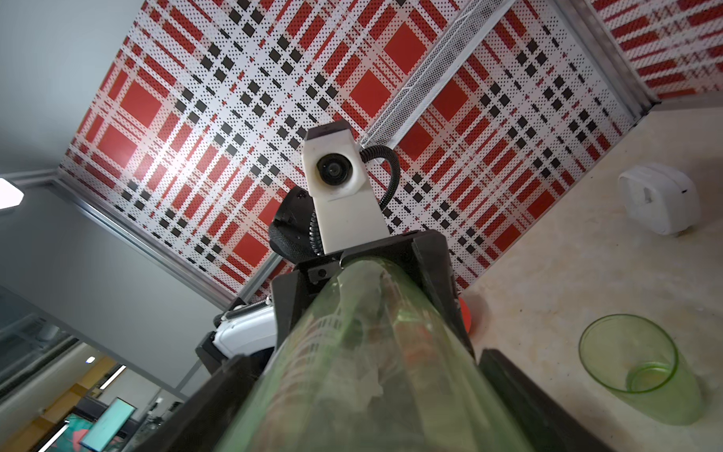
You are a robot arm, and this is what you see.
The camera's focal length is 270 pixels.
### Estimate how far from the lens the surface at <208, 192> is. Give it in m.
about 0.662 meters

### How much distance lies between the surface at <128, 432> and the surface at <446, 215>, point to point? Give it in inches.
about 145.9 inches

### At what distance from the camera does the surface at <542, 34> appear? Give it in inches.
about 22.7 inches

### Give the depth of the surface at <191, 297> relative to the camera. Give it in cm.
about 74.9 centimeters

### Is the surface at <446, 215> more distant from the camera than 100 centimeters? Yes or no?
no

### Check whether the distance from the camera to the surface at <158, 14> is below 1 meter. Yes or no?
yes

